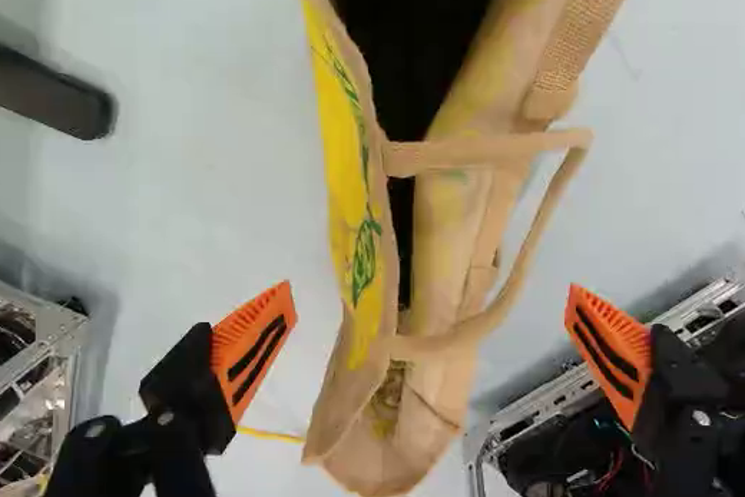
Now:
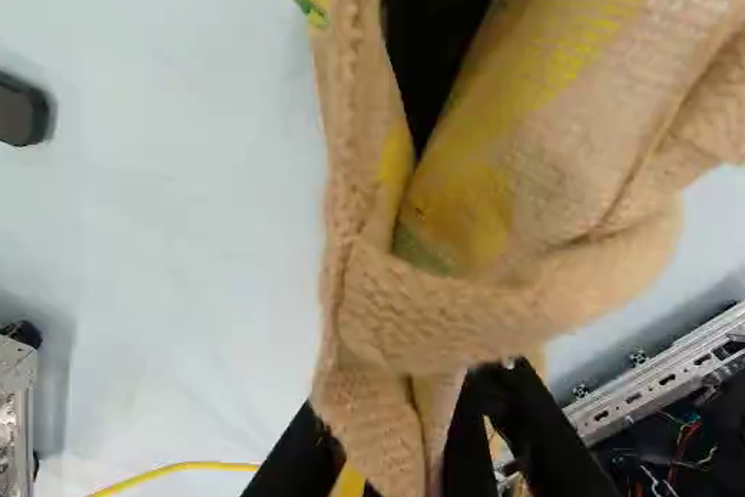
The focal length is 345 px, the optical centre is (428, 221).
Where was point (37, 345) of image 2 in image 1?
[88, 317]
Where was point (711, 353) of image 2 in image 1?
[683, 327]
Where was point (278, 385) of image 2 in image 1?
[297, 358]
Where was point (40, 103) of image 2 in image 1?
[104, 104]
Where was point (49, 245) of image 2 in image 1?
[101, 228]
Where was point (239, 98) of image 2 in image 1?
[273, 101]
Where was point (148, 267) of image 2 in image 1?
[187, 247]
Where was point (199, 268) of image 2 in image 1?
[232, 249]
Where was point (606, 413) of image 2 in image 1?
[591, 382]
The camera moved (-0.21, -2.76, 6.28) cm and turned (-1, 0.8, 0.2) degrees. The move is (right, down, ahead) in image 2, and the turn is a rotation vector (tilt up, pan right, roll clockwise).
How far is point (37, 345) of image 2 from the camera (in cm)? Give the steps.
Same point in image 1: (88, 317)
Lens distortion: too large to triangulate
Depth by eye ≈ 48.3 cm
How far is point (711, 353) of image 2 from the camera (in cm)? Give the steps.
Same point in image 1: (683, 327)
Lens distortion: small
Corrected for the turn = (683, 327) rotated by (1, -0.8, -0.2) degrees = (675, 319)
Shift in x = 675 − 711 = -36 px
Pixels from centre = 675 − 428 = 247 px
Depth = (focal length × move right − pixels from centre × move ahead) / shift = (345 × (-0.21) − 247 × 6.28) / (-36) = (-72.45 − 1551.16) / (-36) = -1623.61 / (-36) = 45.1 cm
